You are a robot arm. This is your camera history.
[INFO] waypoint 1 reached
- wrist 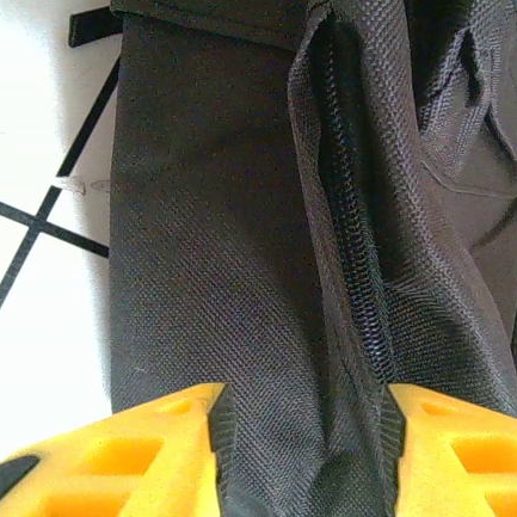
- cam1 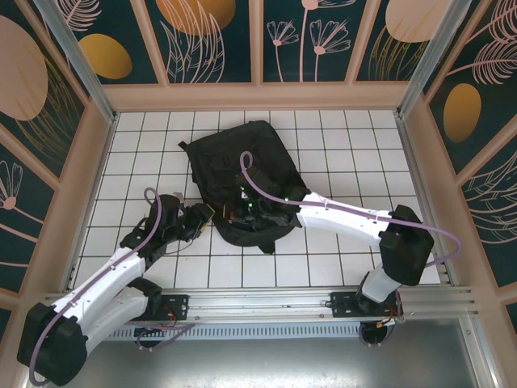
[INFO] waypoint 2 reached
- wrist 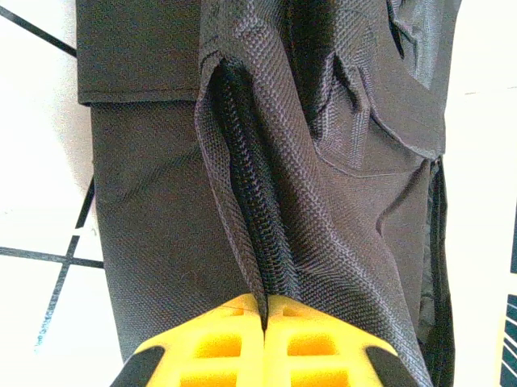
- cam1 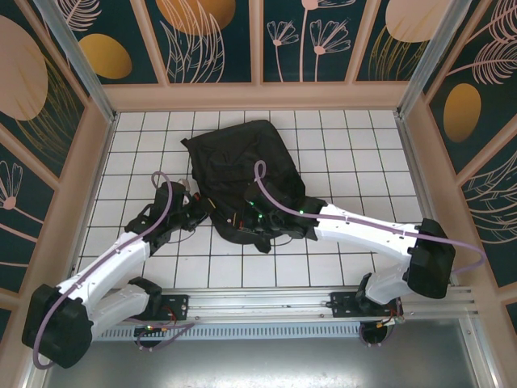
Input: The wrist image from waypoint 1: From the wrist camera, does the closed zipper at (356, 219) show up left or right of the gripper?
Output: right
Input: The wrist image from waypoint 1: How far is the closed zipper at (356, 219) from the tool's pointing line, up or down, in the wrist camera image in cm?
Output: up 3.1
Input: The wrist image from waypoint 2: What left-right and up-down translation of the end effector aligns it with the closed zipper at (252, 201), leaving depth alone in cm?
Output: left 0.3 and up 3.2
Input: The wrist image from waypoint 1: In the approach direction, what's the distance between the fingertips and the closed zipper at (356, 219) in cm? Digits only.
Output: 2.1
